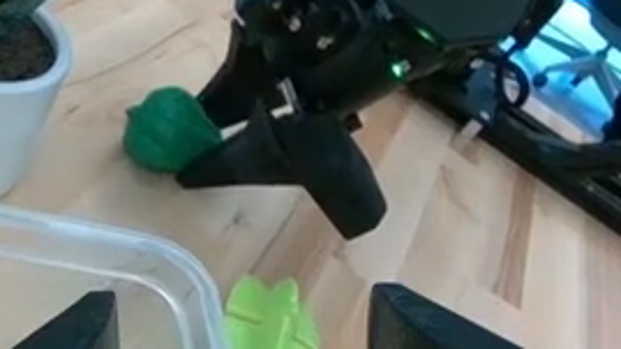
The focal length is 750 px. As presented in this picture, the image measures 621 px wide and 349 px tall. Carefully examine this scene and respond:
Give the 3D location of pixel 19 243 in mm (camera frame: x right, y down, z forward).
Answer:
(-105, 25, 258)

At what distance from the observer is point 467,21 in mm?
325

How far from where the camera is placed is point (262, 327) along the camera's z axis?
0.337m

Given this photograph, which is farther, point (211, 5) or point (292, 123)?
point (211, 5)

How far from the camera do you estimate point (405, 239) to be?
0.528 m

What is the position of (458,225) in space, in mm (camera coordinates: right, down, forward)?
(105, 38, 582)

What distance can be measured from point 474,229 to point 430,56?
0.763 ft

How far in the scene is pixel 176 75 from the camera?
52.0cm

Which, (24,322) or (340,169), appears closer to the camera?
(24,322)

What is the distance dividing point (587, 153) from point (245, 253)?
414 millimetres

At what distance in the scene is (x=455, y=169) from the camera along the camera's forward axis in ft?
2.134

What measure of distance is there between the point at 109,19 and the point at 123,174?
0.538 ft

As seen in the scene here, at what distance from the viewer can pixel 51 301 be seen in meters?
0.284

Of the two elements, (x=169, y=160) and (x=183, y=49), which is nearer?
(x=169, y=160)

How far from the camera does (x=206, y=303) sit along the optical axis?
28.0 cm

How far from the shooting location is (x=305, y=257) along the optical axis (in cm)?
45.0

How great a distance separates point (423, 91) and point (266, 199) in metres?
0.290

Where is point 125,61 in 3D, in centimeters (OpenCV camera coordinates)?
(-12.6, -7.7, 49.9)

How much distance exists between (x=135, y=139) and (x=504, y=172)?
382mm

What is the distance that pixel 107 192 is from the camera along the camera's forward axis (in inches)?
15.54

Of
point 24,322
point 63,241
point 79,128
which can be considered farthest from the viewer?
point 79,128

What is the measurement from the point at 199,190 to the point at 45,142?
0.096m

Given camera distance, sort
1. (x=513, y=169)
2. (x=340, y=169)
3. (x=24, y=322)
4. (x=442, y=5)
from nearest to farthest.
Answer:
(x=24, y=322)
(x=442, y=5)
(x=340, y=169)
(x=513, y=169)
